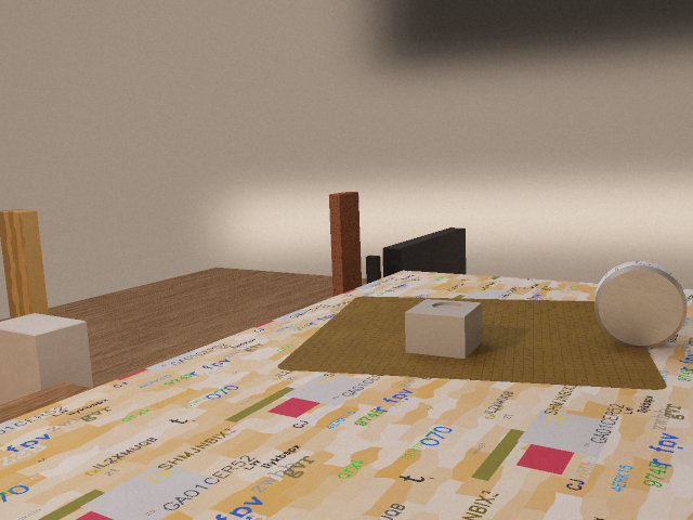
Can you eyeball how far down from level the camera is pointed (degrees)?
9
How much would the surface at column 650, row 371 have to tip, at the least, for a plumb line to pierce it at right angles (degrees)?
0
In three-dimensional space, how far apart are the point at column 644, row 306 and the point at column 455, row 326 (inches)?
7.4
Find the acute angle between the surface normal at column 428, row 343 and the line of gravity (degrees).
90
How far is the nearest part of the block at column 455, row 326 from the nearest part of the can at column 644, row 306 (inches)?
4.4
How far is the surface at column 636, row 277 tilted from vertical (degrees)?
0
